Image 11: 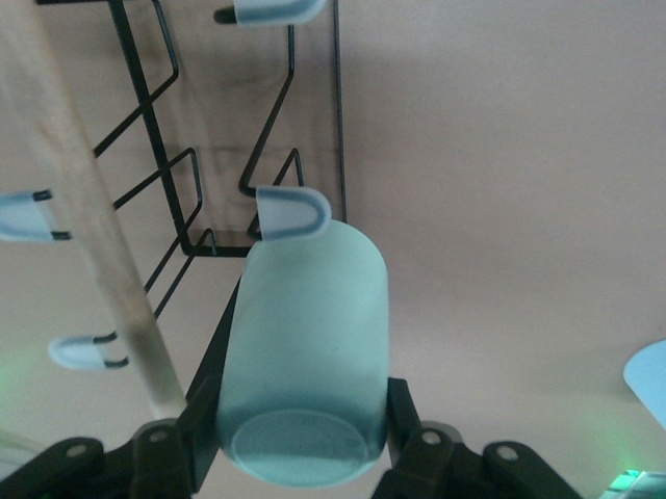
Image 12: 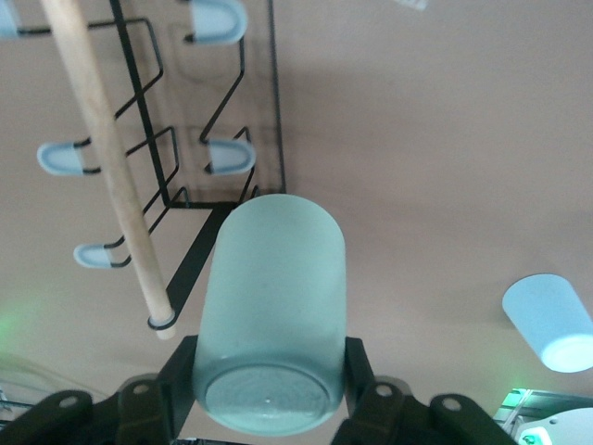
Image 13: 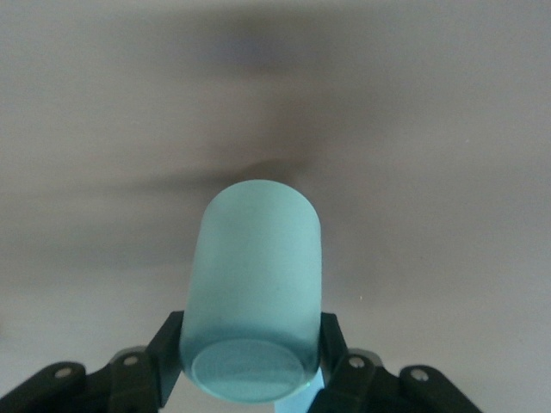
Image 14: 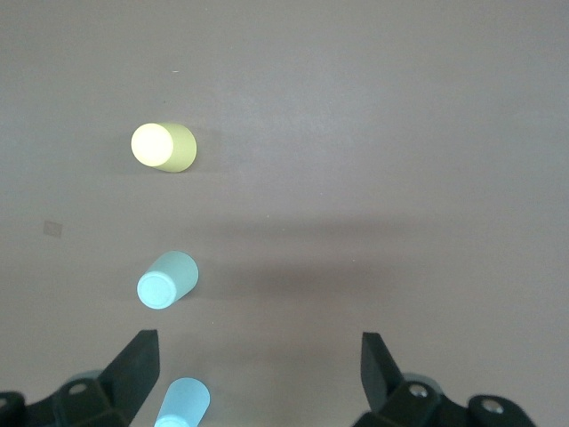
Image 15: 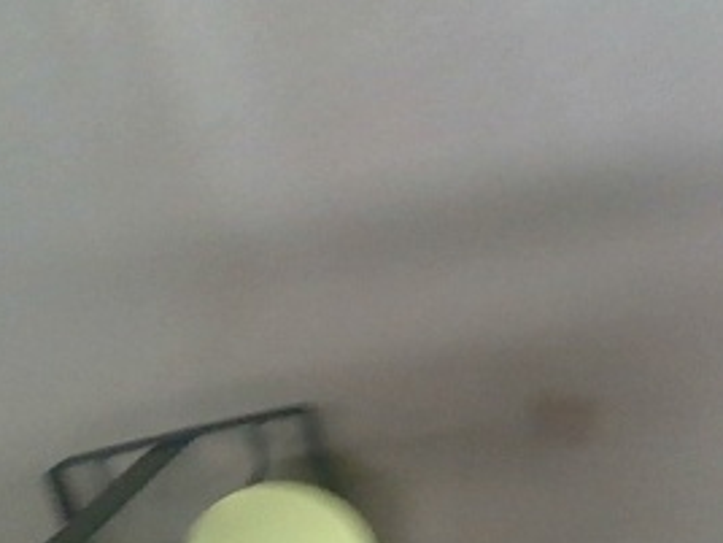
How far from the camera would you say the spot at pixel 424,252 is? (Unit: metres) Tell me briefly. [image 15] Looks like 0.466 m.
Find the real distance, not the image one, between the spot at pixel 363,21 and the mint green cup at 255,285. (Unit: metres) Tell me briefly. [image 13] About 0.141 m, straight-line.
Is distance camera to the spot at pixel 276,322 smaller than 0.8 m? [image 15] yes
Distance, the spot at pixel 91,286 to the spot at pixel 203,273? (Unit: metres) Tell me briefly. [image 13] It comes to 0.190 m.
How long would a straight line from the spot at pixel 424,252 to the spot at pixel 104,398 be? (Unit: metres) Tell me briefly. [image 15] I'd say 0.170 m.
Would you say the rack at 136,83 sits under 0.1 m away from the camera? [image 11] no
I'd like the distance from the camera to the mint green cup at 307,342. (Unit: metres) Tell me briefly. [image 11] I'd estimate 0.128 m.
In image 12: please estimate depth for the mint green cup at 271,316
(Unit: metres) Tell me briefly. Its depth is about 0.125 m.
